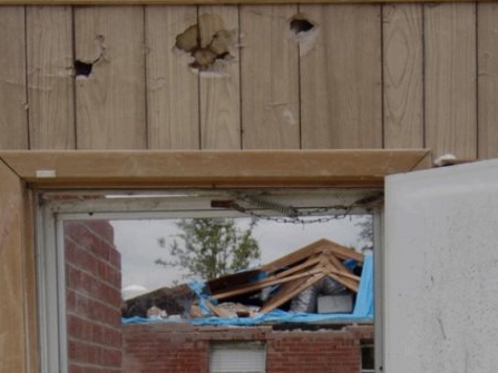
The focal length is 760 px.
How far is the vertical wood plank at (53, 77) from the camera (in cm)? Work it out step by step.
Endpoints: (48, 6), (52, 148)
Physical size ~ 36.5 cm
Size in pixels = sqrt((52 - 48)**2 + (148 - 6)**2) = 142 px
Depth = focal length * physical size / size in pixels = 760 * 36.5 / 142 = 195.4 cm
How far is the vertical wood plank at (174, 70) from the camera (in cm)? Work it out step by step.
Endpoints: (170, 6), (173, 148)
Physical size ~ 36.7 cm
Size in pixels = sqrt((173 - 170)**2 + (148 - 6)**2) = 142 px
Depth = focal length * physical size / size in pixels = 760 * 36.7 / 142 = 196.4 cm
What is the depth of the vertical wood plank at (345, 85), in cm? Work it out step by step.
Endpoints: (339, 5), (341, 148)
Physical size ~ 36.8 cm
Size in pixels = sqrt((341 - 339)**2 + (148 - 5)**2) = 143 px
Depth = focal length * physical size / size in pixels = 760 * 36.8 / 143 = 195.6 cm
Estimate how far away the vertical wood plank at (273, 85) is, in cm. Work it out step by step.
Endpoints: (268, 6), (271, 148)
Physical size ~ 36.8 cm
Size in pixels = sqrt((271 - 268)**2 + (148 - 6)**2) = 142 px
Depth = focal length * physical size / size in pixels = 760 * 36.8 / 142 = 197.0 cm
